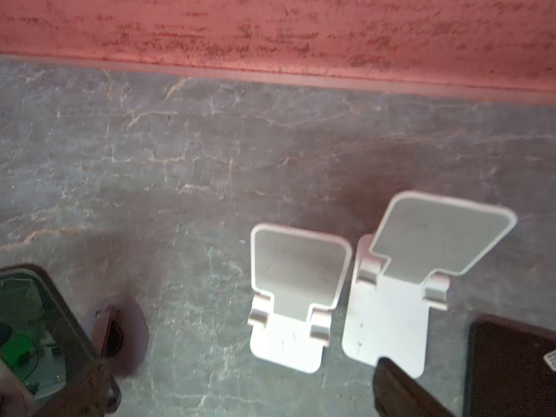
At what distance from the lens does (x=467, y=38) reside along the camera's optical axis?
0.334 metres

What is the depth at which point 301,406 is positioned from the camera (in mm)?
251

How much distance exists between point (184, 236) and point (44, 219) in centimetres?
20.3

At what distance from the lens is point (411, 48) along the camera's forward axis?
1.162ft

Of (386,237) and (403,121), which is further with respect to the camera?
(403,121)

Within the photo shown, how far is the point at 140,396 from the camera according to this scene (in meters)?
0.254

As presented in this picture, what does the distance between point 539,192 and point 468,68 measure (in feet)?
0.491

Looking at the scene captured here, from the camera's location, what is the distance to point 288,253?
0.639 ft

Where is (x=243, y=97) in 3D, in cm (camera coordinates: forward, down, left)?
(38.6, -14.2, 5.0)

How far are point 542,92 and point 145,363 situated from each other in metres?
0.510

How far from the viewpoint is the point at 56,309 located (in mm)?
176

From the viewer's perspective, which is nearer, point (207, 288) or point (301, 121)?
point (207, 288)

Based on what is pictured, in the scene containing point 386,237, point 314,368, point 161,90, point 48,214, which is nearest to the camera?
point 386,237

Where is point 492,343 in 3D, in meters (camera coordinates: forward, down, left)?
(0.260, 0.106, -0.174)

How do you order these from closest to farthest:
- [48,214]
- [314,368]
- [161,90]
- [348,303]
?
1. [314,368]
2. [348,303]
3. [48,214]
4. [161,90]

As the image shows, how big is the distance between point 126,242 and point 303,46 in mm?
320

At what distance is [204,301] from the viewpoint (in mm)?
287

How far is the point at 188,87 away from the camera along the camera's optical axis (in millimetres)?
400

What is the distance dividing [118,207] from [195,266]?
130mm

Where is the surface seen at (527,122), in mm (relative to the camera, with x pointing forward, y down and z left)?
(346, -85, -260)

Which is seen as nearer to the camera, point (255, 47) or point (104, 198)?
point (104, 198)

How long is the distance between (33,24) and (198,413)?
596 mm

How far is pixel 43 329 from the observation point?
18.2 cm
